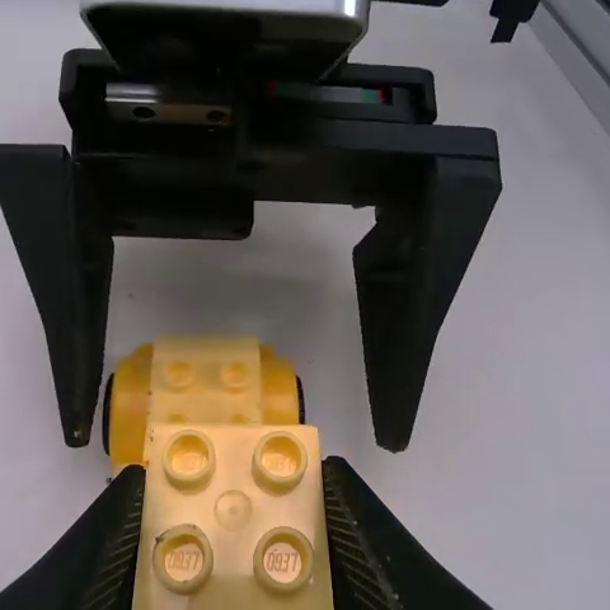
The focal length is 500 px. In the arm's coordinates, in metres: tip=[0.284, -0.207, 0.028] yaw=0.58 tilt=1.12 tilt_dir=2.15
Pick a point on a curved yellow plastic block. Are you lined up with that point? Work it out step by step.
Curved yellow plastic block: pixel (234, 511)
Going straight down, the gripper lands at: (234, 489)
Gap right in the picture ≈ 0.001 m
Gap up in the picture ≈ -0.006 m
Picture right, in the arm's axes = (cos(yaw), sin(yaw)) = (cos(0.58), sin(0.58)) = (0.836, 0.548)
Picture up, in the arm's axes = (-sin(yaw), cos(yaw)) = (-0.548, 0.836)
Move = gap right × picture right + gap up × picture up = 0.001 × (0.836, 0.548) + (-0.006) × (-0.548, 0.836) = (0.004, -0.004) m
Target = tip + move = (0.284, -0.207) + (0.004, -0.004) = (0.288, -0.211) m
Distance to move = √(0.004² + (-0.004)²) = 0.006 m
Lined up (within 0.02 m)? 0.006 < 0.02, so yes
